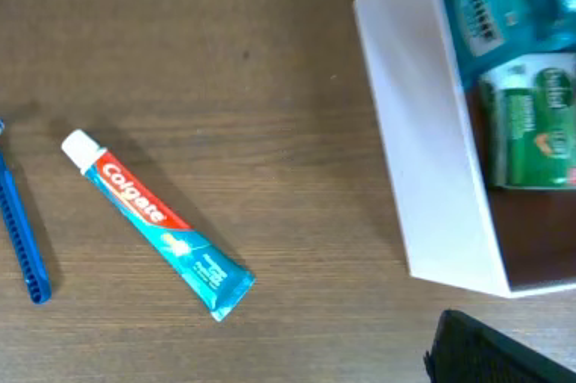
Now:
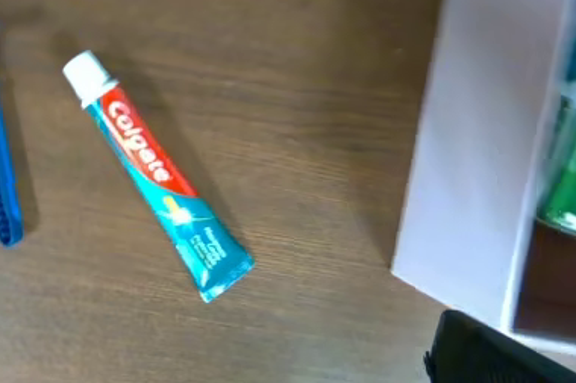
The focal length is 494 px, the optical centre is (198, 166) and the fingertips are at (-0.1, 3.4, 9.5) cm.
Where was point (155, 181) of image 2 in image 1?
[152, 222]
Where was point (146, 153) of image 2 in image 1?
[140, 200]
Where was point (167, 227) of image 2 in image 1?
[171, 260]
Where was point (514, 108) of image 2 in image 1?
[440, 114]
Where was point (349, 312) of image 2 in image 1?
[352, 307]
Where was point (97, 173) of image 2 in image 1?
[104, 227]
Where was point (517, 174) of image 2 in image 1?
[462, 165]
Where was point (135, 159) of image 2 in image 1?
[132, 207]
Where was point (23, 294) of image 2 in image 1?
[59, 346]
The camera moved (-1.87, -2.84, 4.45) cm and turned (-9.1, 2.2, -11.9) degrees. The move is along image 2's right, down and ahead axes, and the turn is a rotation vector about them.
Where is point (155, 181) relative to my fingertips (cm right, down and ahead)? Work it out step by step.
Same point in image 1: (152, 222)
Lens distortion: small
Without the rotation = (152, 222) rotated by (9.1, -2.2, 11.9) degrees = (131, 131)
Parallax in y = 131 - 181 = -50 px
Pixels from centre = 131 - 166 = -35 px
Depth = (focal length · move down - pixels from centre · move ahead) / parallax = (494 · (-2.84) - (-35) · 4.45) / (-50) = (-1402.96 - (-155.75)) / (-50) = -1247.21 / (-50) = 24.9 cm
Right of the camera = (x - centre x) · depth / focal length = (155 - 198) · 24.9 / 494 = -2.2 cm
Down from the camera = (y - centre y) · depth / focal length = (181 - 166) · 24.9 / 494 = 0.8 cm
From the fingertips = (right, down, depth) - fingertips = (-2.2, 0.8, 24.9) - (-0.1, 3.4, 9.5) = (-2.1, -2.6, 15.4) cm
Between the fingers? no
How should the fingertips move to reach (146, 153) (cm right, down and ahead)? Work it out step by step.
Same point in image 1: (140, 200)
Lens distortion: small
Without the rotation = (140, 200) rotated by (9.1, -2.2, 11.9) degrees = (123, 107)
Parallax in y = 107 - 153 = -46 px
Pixels from centre = 107 - 166 = -59 px
Depth = (focal length · move down - pixels from centre · move ahead) / parallax = (494 · (-2.84) - (-59) · 4.45) / (-46) = (-1402.96 - (-262.55)) / (-46) = -1140.41 / (-46) = 24.8 cm
Right of the camera = (x - centre x) · depth / focal length = (146 - 198) · 24.8 / 494 = -2.6 cm
Down from the camera = (y - centre y) · depth / focal length = (153 - 166) · 24.8 / 494 = -0.7 cm
From the fingertips = (right, down, depth) - fingertips = (-2.6, -0.7, 24.8) - (-0.1, 3.4, 9.5) = (-2.5, -4.1, 15.3) cm
Between the fingers? no
